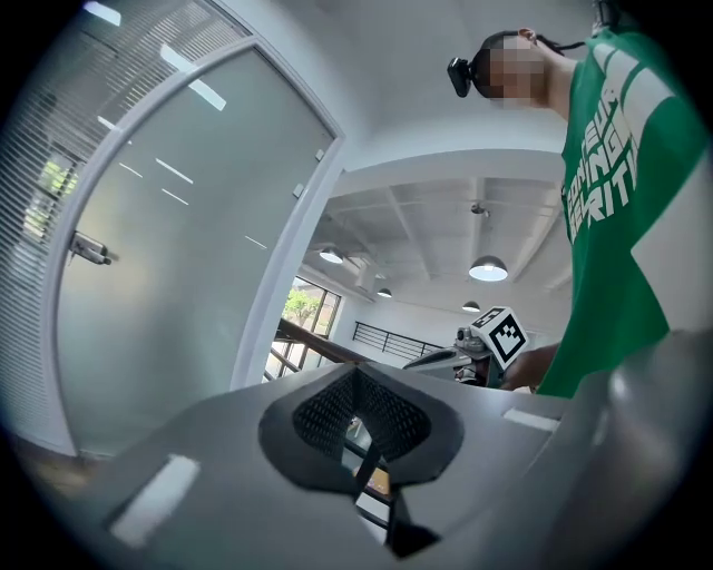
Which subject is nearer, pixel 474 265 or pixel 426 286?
pixel 474 265

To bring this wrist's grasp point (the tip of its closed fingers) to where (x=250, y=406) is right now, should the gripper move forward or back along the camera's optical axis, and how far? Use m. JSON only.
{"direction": "back", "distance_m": 0.055}

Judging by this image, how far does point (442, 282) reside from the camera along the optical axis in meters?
5.623

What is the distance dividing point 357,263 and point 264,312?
3733 millimetres

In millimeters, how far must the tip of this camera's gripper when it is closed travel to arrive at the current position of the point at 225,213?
818

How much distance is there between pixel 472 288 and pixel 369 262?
12.723 feet

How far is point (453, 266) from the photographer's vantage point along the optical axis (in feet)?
14.865

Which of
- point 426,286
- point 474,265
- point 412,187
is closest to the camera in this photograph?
point 474,265

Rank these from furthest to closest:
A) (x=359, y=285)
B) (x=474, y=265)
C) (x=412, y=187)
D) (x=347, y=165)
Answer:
(x=359, y=285) → (x=412, y=187) → (x=474, y=265) → (x=347, y=165)

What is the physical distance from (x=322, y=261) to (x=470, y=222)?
386.3 centimetres

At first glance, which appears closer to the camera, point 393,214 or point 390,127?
point 390,127

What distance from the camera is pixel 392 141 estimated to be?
98.9cm

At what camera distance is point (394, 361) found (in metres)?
5.798

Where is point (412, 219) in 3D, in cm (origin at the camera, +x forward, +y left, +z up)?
(328.4, -113.5, 129.3)

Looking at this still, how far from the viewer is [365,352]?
6.331 metres

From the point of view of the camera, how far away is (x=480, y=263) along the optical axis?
1765 millimetres

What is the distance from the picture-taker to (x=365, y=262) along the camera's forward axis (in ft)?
13.172

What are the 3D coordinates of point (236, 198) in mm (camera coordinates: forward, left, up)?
(602, 534, 368)

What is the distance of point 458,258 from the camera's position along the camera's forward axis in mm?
4112

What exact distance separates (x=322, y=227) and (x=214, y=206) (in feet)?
12.587

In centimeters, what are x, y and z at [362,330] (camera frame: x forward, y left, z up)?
(667.5, -18.7, -195.9)

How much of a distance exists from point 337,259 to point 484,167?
2934 millimetres

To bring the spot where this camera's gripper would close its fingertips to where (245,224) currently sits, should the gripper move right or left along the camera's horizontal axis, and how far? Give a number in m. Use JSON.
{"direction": "left", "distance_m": 0.519}

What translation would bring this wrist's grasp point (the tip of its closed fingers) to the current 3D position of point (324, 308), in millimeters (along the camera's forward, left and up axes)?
(5841, 1207, -921)

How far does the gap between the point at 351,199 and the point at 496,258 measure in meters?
2.664

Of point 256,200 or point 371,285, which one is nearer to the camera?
point 256,200

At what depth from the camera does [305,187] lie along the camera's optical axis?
0.867 m
